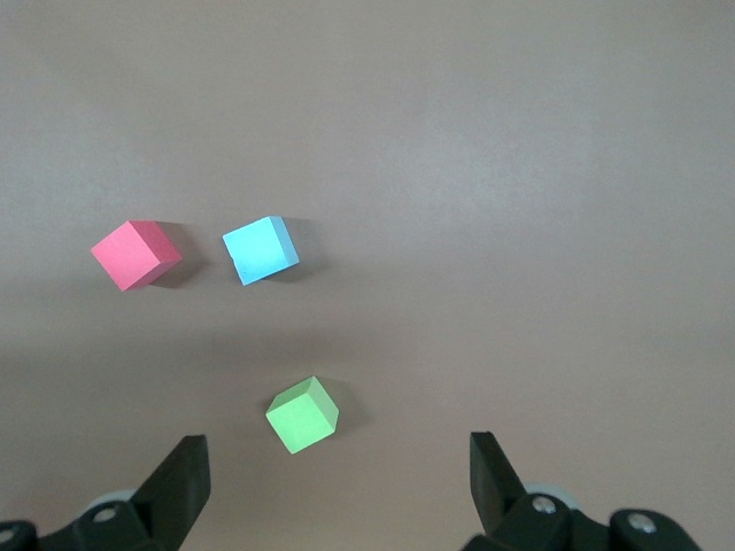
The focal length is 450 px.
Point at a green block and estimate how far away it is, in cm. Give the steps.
Pixel: (303, 414)
Opposite edges: (275, 431), (331, 399)
Size in the image = √((331 - 275)² + (431 - 399)²) = 64 px
True size ≈ 7.7 cm
Depth = focal length · true size / size in the image = 450 · 7.7 / 64 = 54.1 cm
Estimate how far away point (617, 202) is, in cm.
53.0
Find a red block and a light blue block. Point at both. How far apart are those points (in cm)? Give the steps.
Red block: pixel (134, 254), depth ≈ 49.9 cm
Light blue block: pixel (260, 248), depth ≈ 49.4 cm
Difference in the image plane ≈ 14.4 cm
Depth difference = 49.9 - 49.4 = 0.5 cm
Straight-line distance = √(difference in the image plane² + depth difference²) = √(14.4² + 0.5²) = 14.4 cm
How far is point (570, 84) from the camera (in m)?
0.516
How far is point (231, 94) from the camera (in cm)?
53.3
